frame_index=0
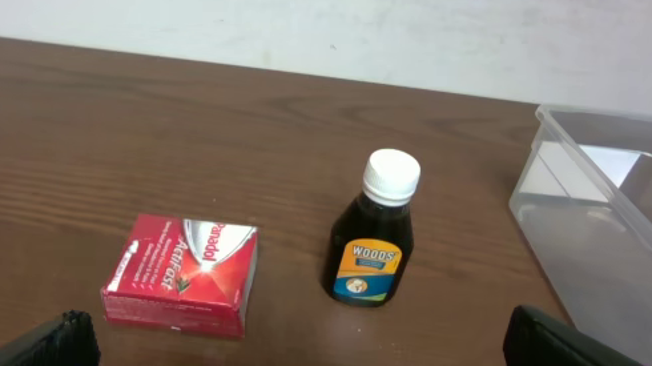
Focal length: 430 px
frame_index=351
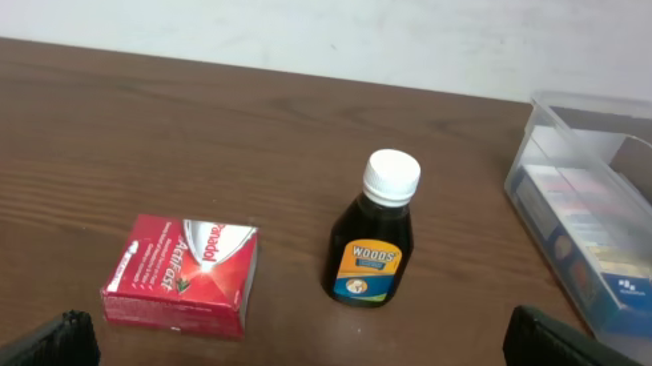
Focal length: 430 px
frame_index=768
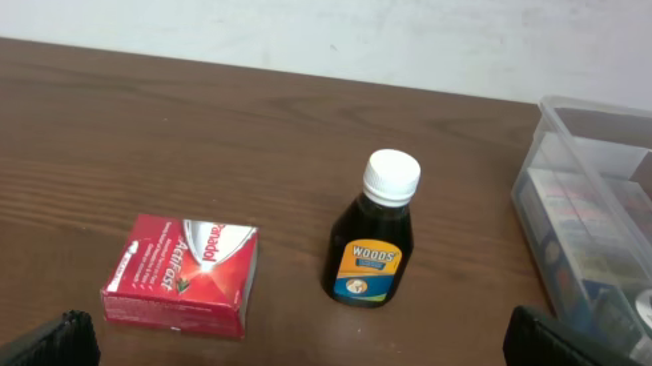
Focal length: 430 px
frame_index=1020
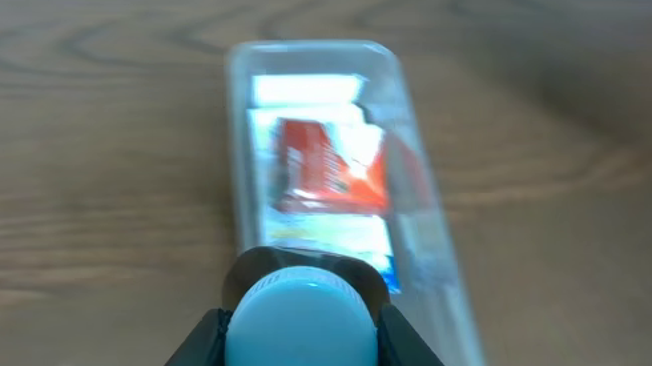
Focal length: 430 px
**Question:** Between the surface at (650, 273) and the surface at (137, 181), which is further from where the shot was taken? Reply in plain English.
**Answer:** the surface at (650, 273)

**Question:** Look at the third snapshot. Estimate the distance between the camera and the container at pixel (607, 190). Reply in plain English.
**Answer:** 0.299 m or so.

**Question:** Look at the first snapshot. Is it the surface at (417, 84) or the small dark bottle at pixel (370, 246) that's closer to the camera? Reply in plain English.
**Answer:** Looks like the small dark bottle at pixel (370, 246).

